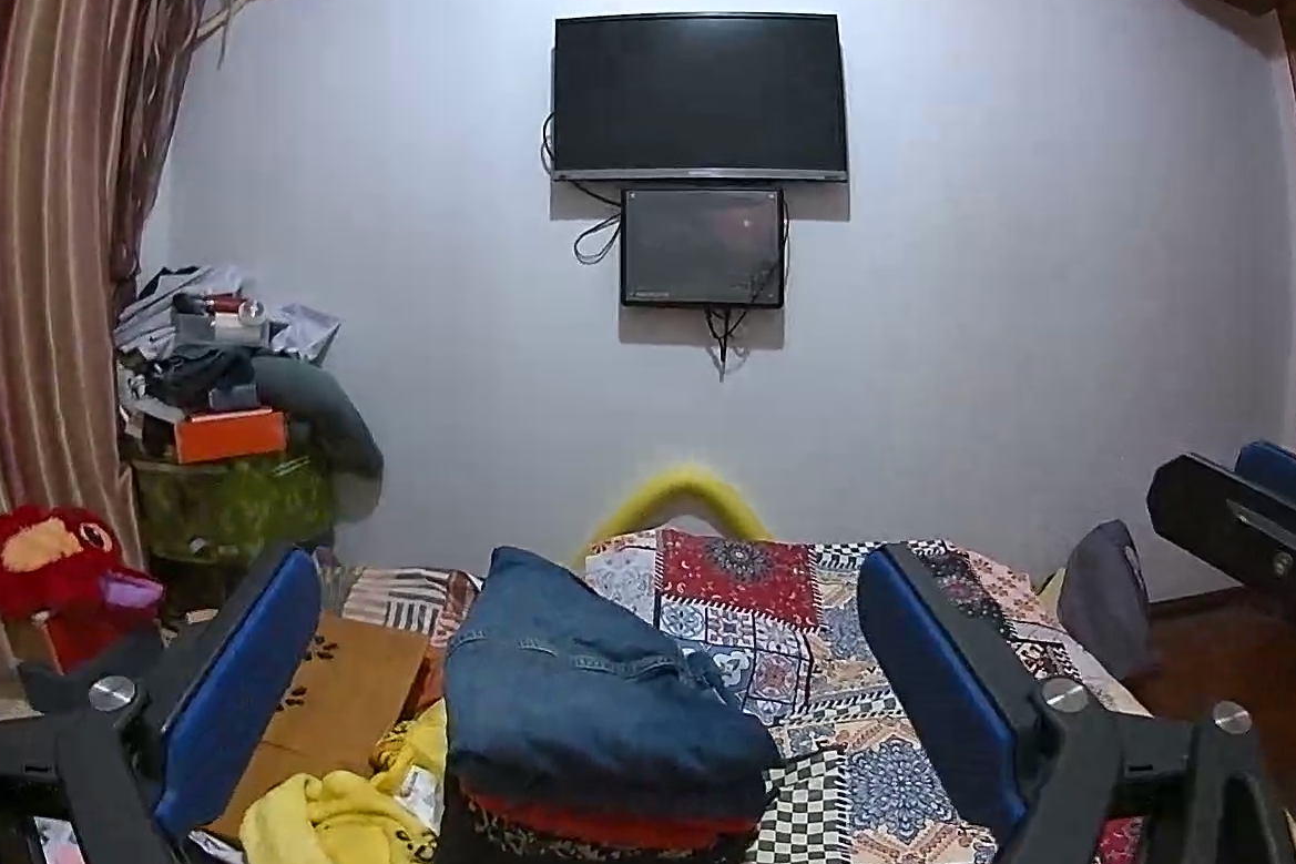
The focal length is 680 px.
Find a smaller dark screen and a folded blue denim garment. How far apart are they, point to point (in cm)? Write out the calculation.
Smaller dark screen: pixel (702, 245), depth ≈ 154.9 cm
Folded blue denim garment: pixel (585, 690), depth ≈ 43.1 cm
Offset in the image plane ≈ 56.1 cm
Depth offset = 154.9 - 43.1 = 111.8 cm
Total distance = √(offset in the image plane² + depth offset²) = √(56.1² + 111.8²) = 125.1 cm
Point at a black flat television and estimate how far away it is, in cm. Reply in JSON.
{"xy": [696, 94], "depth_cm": 152.0}
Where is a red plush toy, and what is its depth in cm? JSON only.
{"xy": [53, 555], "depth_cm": 79.6}
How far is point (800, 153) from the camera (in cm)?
149.2
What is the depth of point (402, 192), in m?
1.751
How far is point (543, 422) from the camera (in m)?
1.736
